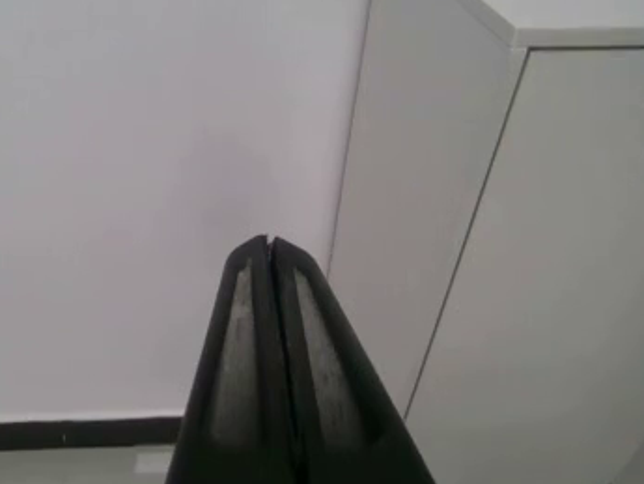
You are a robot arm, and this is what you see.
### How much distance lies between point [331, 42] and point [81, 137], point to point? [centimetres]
24.8

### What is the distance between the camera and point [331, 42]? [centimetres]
56.5

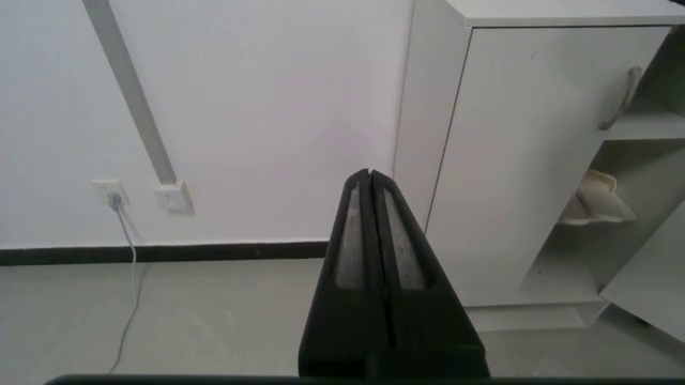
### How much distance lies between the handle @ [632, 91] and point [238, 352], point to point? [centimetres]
87.2

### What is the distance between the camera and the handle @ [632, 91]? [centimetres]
43.2

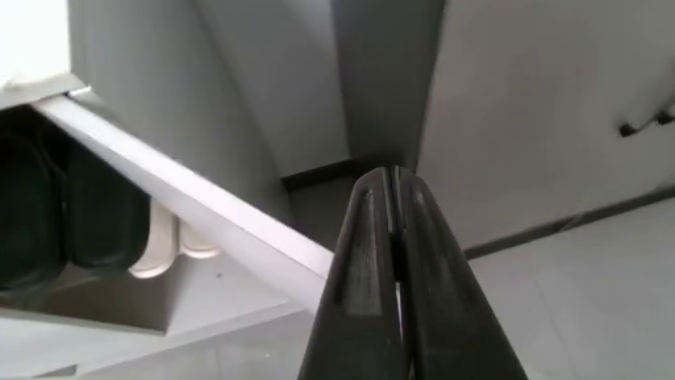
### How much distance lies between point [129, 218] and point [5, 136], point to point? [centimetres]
14.7

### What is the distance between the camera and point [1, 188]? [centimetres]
41.5

